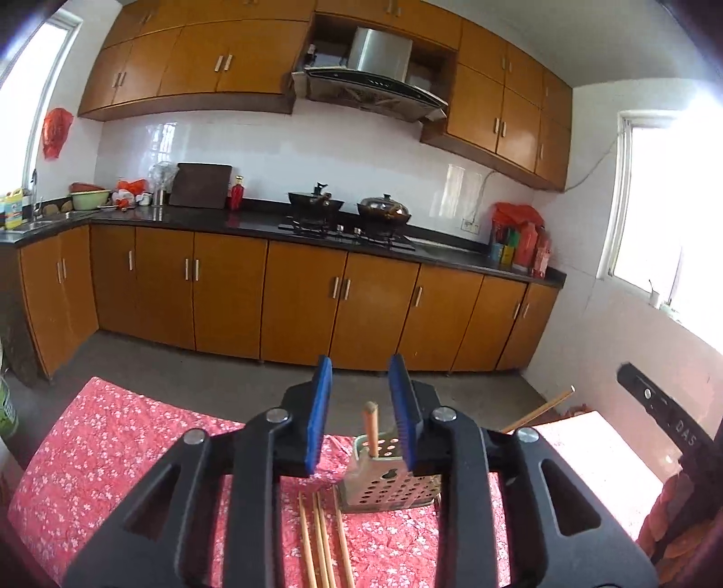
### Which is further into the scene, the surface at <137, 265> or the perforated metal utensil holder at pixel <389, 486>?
surface at <137, 265>

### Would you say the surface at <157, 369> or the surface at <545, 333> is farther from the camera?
surface at <545, 333>

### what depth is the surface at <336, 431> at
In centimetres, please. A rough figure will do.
116

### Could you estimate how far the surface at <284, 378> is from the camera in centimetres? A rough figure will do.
142

